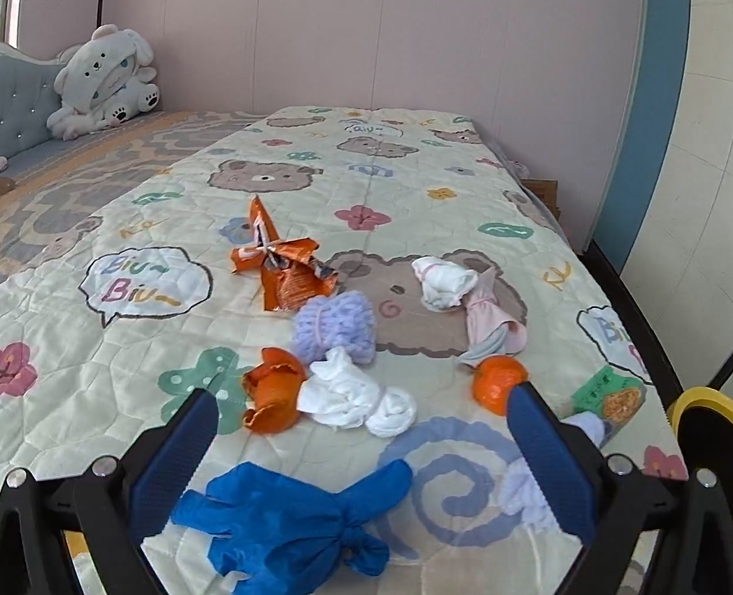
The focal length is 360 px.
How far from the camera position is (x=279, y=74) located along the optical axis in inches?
57.18

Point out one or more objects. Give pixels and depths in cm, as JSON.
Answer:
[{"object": "blue glove", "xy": [291, 530], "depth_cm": 14.8}, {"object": "plush toy", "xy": [104, 78], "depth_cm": 119.9}, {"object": "green snack packet", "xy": [608, 398], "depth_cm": 23.4}, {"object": "pink cloth", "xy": [491, 319], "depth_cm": 32.5}, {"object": "bear-print quilt", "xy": [139, 407], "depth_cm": 23.1}, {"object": "torn orange wrapper", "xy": [285, 272], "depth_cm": 35.2}]

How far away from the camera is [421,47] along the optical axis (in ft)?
4.21

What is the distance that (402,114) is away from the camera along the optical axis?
4.635 ft

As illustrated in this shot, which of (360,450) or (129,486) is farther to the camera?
(360,450)

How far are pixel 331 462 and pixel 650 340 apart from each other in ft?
4.33

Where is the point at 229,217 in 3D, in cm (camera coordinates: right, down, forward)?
(-20.8, -12.0, 51.0)

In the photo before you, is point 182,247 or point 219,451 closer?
point 219,451

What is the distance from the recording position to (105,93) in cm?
128.1

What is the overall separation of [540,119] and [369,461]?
1.66m

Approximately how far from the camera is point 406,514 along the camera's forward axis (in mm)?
194

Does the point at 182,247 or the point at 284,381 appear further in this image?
the point at 182,247

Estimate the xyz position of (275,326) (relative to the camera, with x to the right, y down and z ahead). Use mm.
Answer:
(-84, 27, 326)

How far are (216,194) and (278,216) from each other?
158 mm

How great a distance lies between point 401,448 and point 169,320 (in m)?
0.25

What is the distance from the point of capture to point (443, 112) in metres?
1.45

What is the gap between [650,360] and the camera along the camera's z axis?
38.83 inches

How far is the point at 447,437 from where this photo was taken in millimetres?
245
